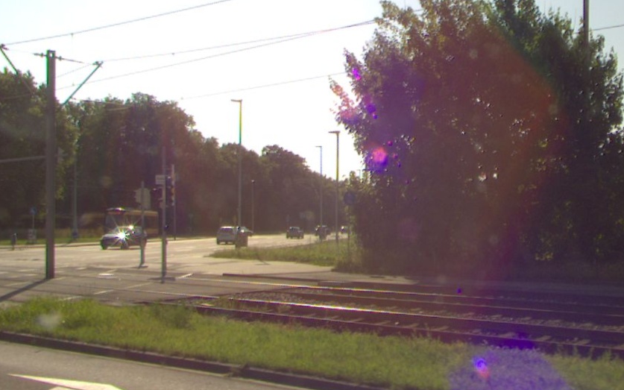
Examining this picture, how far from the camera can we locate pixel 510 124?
2338cm

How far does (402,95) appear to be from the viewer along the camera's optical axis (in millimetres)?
26122

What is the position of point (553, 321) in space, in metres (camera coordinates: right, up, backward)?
(4.61, -2.31, -13.45)

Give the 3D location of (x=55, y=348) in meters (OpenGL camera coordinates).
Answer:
(-3.28, -1.93, -10.10)

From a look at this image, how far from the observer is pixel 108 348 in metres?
9.56

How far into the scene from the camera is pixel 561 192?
2352 cm

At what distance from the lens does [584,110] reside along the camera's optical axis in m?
22.1

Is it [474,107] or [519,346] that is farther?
[474,107]

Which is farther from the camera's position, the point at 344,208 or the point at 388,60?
the point at 344,208

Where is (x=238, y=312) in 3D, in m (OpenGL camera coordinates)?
(-1.40, -2.23, -14.82)

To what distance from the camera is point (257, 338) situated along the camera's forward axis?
984cm

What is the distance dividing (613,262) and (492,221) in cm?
452

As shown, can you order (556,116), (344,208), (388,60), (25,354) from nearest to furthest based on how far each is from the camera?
(25,354), (556,116), (388,60), (344,208)

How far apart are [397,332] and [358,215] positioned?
60.4 feet

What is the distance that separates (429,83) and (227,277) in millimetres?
9213

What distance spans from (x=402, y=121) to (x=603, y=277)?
898 centimetres

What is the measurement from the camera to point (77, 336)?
33.7 ft

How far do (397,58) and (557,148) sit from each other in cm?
665

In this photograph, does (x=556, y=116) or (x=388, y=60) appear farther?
(x=388, y=60)

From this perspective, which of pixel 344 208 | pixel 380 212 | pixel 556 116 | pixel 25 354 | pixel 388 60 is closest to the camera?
pixel 25 354

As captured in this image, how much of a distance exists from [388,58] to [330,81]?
422 cm

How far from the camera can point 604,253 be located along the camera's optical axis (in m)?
22.5

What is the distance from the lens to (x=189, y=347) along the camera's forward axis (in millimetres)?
9038
